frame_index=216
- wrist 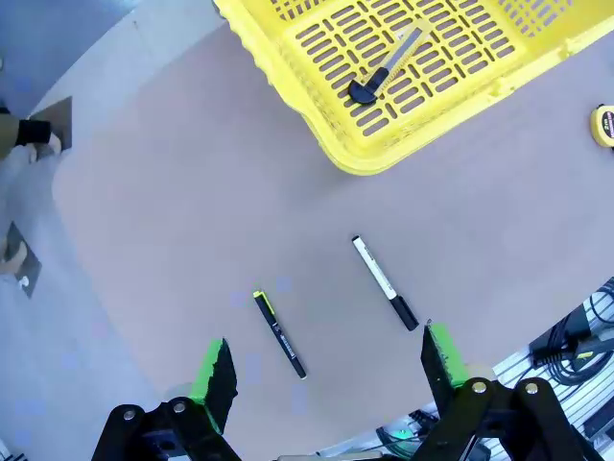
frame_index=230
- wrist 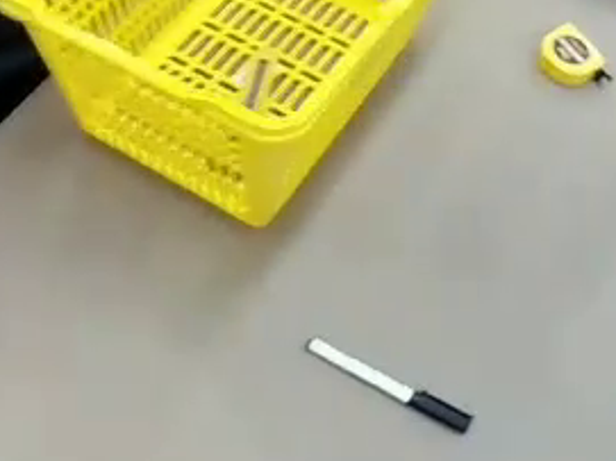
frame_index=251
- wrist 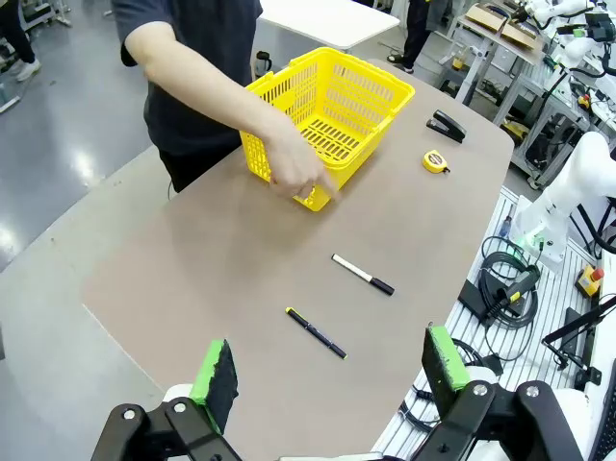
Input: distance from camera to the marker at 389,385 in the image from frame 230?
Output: 61.1 centimeters
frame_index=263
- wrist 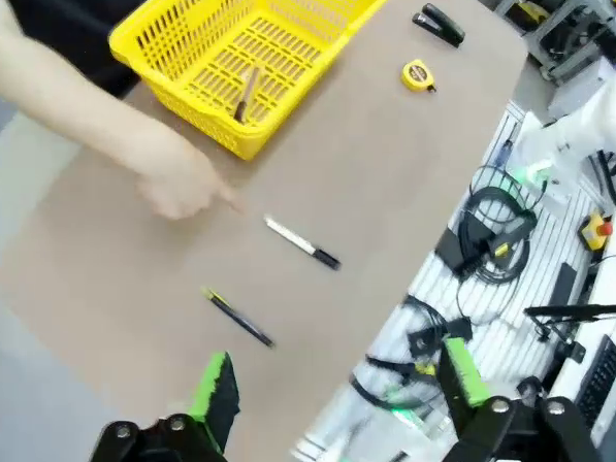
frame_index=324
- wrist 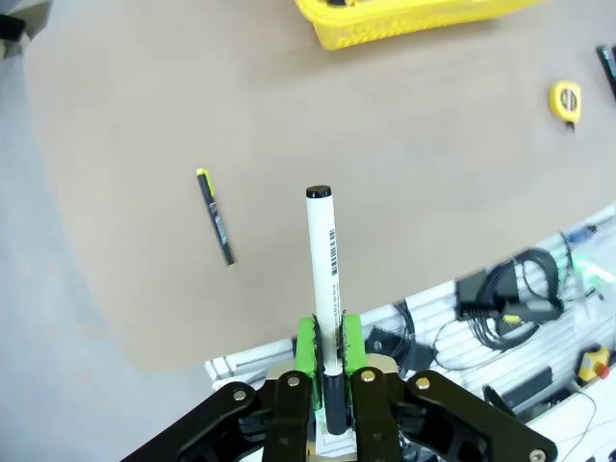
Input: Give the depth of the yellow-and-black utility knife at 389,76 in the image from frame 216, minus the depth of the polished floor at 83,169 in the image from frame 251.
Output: -143.0 centimeters
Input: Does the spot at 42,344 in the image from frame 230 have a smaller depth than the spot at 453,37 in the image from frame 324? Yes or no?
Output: no
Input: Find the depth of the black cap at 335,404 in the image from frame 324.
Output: 13.2 centimeters
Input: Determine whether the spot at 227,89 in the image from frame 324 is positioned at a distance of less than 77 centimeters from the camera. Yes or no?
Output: yes
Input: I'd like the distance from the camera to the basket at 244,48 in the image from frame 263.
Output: 62.2 centimeters
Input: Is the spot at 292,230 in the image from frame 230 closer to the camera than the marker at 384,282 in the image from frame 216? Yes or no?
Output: no
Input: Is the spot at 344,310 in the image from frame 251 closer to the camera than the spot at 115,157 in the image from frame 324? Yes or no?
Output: no
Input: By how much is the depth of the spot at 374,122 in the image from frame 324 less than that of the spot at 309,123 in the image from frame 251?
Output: 44.8 centimeters
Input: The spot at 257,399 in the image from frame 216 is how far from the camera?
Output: 45.9 centimeters
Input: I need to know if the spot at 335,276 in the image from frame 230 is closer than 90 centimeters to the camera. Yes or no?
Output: yes
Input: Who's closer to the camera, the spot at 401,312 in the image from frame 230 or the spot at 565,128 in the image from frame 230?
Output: the spot at 401,312 in the image from frame 230
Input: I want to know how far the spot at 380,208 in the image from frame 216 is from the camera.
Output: 41.0 centimeters
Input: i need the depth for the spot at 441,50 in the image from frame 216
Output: 37.3 centimeters
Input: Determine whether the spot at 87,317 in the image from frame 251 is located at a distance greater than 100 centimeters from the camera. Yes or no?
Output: yes
